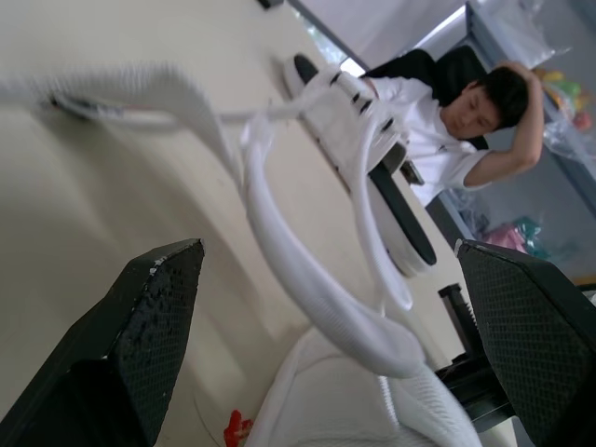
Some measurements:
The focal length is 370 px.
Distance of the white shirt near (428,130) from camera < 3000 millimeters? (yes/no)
Yes.
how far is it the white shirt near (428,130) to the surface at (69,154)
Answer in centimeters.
113.4 centimeters.
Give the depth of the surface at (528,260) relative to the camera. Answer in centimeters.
7.7 centimeters.
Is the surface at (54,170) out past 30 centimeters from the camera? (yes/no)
No.
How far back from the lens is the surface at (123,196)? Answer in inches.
5.6 inches.
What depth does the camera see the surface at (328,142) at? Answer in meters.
0.366 meters.
